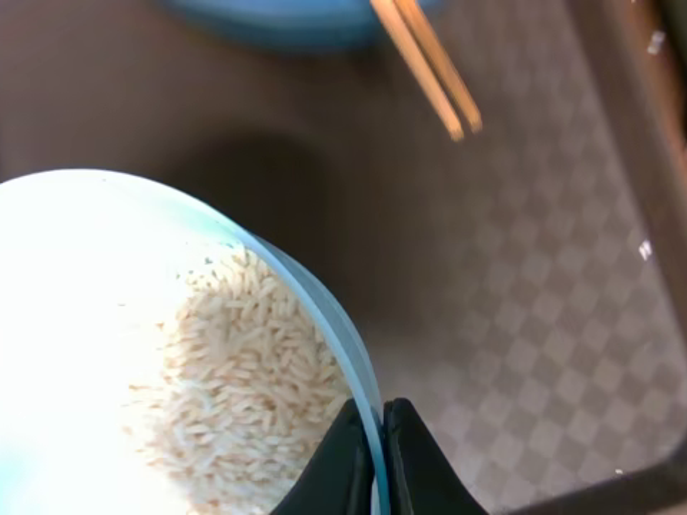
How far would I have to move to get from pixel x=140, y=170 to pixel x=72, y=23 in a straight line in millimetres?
78 mm
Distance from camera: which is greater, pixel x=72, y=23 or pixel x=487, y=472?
Pixel x=72, y=23
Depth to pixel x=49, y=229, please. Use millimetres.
118 mm
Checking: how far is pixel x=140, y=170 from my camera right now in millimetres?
206 mm
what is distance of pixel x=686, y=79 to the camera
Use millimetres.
220 mm
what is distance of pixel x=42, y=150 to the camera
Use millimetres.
206 mm
